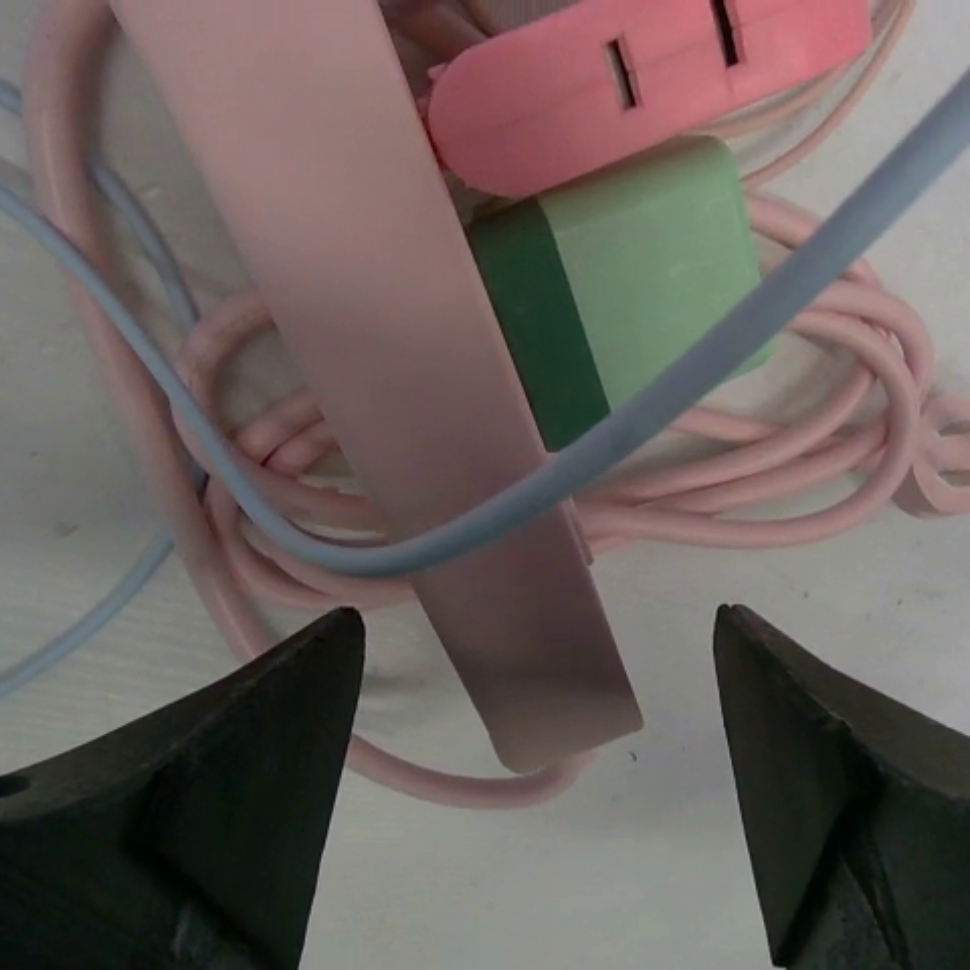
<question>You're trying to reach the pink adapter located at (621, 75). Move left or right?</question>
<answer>To grasp the pink adapter located at (621, 75), the jaws have to slide right.</answer>
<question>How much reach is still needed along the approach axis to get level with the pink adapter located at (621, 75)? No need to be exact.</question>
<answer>The forward distance from the fingertips along the gripper's axis to the pink adapter located at (621, 75) is 1 centimetre.</answer>
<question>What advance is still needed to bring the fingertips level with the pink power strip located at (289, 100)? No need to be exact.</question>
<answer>The approach depth from the fingertips to the pink power strip located at (289, 100) is about 1 centimetre.</answer>
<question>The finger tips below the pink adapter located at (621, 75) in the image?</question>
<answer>Yes.</answer>
